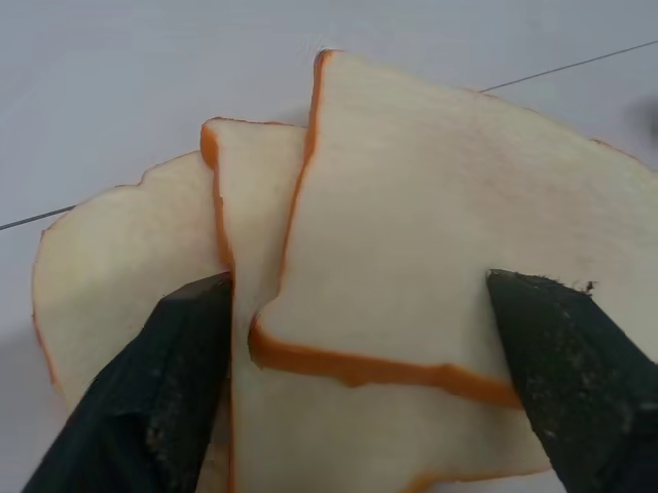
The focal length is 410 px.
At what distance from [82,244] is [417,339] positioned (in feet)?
0.279

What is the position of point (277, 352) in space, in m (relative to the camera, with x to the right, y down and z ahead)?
(-0.010, 0.020, 0.079)

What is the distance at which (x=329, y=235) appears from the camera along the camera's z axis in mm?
95

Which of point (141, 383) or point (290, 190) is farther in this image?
point (290, 190)

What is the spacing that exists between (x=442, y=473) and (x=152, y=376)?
0.063m

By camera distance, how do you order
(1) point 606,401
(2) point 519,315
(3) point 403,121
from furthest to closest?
1. (3) point 403,121
2. (2) point 519,315
3. (1) point 606,401

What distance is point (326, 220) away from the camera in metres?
0.097

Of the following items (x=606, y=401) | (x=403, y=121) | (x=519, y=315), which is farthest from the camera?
(x=403, y=121)

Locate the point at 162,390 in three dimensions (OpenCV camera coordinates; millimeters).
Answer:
(-25, 22, 62)

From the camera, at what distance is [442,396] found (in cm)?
8.8

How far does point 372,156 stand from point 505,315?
0.175 ft

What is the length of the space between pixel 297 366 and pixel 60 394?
0.055 meters

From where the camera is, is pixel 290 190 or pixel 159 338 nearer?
pixel 159 338

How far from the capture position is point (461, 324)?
3.63 inches

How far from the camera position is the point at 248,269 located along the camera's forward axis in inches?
3.57

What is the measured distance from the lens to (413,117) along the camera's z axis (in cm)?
12.6

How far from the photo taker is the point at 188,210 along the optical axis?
108 millimetres

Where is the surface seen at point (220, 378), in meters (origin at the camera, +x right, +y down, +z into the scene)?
(-0.023, 0.027, 0.086)

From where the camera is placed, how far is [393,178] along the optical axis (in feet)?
0.361

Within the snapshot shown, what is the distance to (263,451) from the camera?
77 millimetres

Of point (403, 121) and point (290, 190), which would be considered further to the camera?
point (403, 121)

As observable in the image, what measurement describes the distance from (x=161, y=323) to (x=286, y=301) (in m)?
0.024

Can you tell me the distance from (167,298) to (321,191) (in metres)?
0.044
